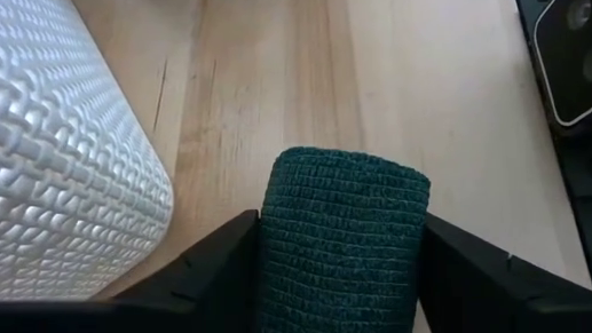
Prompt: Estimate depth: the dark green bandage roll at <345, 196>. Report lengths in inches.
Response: 3.7 inches

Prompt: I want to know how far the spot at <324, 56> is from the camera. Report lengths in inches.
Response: 6.1 inches

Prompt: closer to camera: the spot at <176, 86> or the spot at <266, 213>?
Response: The spot at <266, 213>

